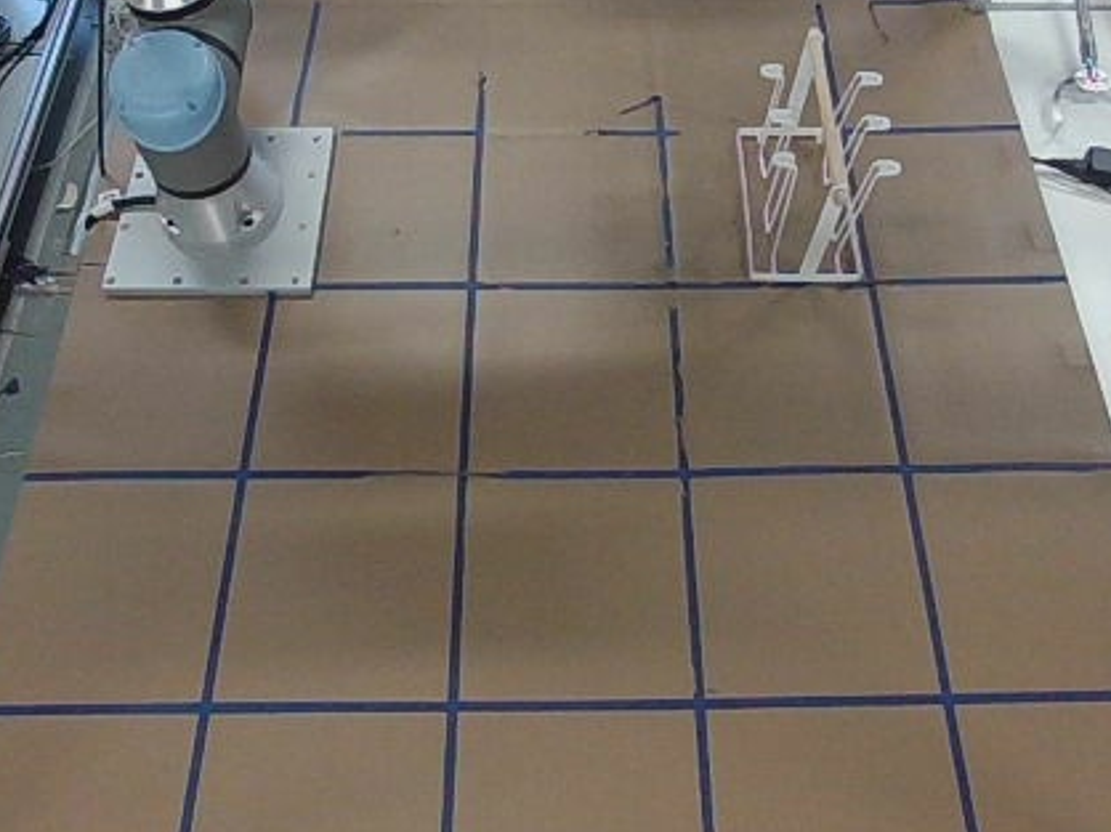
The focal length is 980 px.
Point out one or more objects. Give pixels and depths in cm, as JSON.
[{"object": "green handled reach grabber", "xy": [1088, 75], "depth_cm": 141.8}, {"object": "white wire cup rack", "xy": [804, 200], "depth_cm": 123.0}]
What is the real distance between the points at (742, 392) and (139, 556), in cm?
67.0
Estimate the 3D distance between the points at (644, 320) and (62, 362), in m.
0.68
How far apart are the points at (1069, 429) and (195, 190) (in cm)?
101.2
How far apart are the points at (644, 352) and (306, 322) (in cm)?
39.8
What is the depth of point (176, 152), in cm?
105.9
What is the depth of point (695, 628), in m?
0.98
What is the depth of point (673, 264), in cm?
118.9
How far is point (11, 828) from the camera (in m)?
0.89
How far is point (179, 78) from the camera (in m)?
1.03
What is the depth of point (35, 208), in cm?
222.9
